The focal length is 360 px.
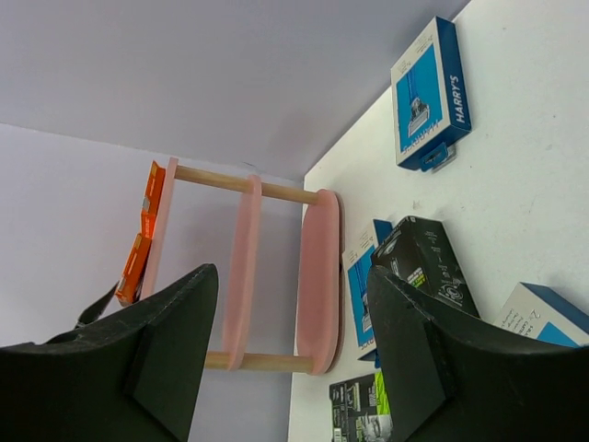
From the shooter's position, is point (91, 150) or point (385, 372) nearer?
point (385, 372)

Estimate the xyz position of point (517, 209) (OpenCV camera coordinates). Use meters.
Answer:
(0.230, -0.011, 0.367)

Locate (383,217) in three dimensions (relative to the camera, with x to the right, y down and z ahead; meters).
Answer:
(0.152, -0.004, 0.610)

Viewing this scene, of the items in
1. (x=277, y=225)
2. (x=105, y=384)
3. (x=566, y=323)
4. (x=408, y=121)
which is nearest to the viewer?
(x=105, y=384)

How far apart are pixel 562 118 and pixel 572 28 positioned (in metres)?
0.09

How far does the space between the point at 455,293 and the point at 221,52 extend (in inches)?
20.85

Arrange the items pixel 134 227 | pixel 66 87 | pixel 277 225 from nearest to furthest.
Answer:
1. pixel 66 87
2. pixel 134 227
3. pixel 277 225

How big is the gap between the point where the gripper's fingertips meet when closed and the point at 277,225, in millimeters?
867

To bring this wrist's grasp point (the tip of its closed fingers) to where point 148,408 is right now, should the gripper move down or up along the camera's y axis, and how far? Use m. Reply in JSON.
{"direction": "down", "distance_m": 0.024}

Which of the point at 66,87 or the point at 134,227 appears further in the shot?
the point at 134,227

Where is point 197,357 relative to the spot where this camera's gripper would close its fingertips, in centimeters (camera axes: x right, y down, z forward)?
(-2.9, 2.7, -2.9)

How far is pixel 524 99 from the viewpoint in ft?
1.26

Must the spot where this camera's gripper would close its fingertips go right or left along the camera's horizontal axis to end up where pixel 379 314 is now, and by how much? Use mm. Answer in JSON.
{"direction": "right", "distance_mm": 33}

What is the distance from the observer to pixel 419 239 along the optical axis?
1.424ft

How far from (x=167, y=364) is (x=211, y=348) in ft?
2.71

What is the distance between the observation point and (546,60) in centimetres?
36.7

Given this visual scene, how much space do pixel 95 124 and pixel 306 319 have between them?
665mm

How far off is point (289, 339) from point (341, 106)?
0.58 meters

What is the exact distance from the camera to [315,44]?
595mm

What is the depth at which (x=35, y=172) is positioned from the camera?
842 mm

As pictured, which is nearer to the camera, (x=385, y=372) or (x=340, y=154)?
(x=385, y=372)

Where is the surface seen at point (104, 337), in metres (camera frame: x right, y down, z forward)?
(-0.039, 0.024, 0.074)

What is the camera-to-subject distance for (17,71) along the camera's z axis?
693mm

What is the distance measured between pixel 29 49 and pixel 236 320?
0.61m

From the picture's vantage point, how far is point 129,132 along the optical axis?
2.865 feet

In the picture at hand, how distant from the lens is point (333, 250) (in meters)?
0.72

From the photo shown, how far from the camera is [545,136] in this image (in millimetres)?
353
